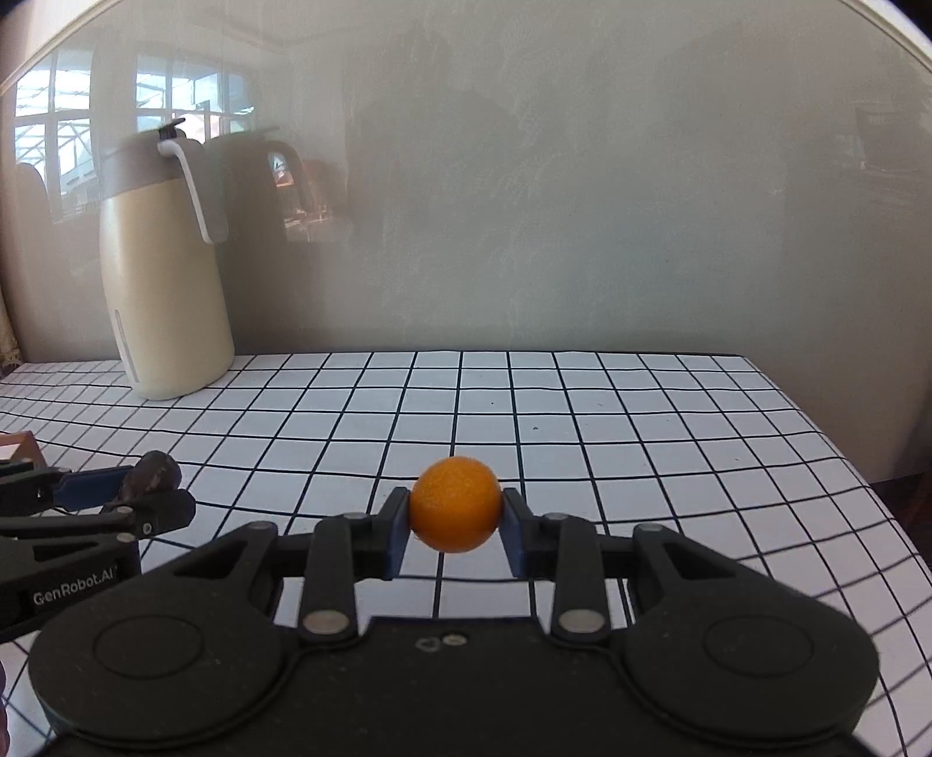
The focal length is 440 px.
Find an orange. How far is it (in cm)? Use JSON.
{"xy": [454, 503], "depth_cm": 12.8}
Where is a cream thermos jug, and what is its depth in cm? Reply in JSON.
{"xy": [163, 222], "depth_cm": 30.9}
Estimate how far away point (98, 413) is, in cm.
35.3
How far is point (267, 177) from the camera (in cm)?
39.8
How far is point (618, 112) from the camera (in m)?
0.349
